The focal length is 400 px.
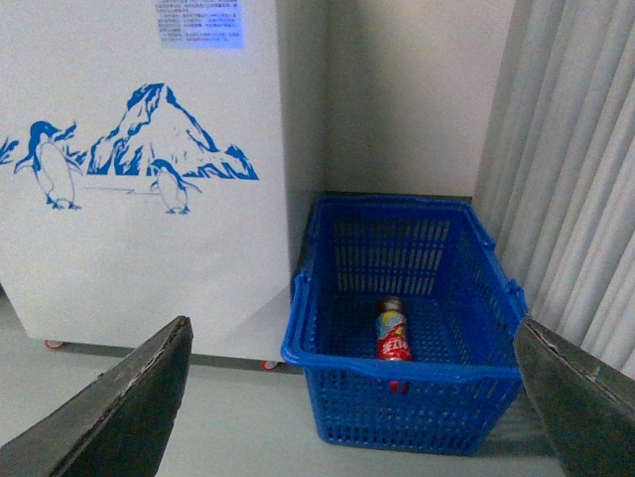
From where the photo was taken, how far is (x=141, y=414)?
0.08 meters

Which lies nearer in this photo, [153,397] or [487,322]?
[153,397]

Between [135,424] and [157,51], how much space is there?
483 millimetres

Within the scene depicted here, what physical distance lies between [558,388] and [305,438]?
66.8 cm

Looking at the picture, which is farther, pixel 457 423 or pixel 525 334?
pixel 457 423

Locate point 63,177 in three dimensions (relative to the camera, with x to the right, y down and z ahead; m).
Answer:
(-0.355, -0.092, 0.548)

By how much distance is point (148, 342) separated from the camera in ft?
0.28

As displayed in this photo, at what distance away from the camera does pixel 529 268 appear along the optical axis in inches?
28.79

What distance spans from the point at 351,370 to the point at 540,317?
384mm

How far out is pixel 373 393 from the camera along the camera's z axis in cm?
55.4

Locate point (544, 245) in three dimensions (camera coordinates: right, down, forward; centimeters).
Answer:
(38.7, 0.4, 67.1)

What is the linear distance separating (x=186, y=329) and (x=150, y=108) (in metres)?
0.47

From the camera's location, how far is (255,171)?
52.5 cm

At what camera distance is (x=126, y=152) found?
52.2 cm

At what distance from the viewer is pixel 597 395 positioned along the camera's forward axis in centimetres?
7.3

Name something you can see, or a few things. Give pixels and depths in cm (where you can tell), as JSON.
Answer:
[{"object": "basket", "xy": [397, 361]}, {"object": "drink", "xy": [394, 335], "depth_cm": 75.6}]

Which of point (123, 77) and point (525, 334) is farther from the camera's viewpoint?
point (123, 77)

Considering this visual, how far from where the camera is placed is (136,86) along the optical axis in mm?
477
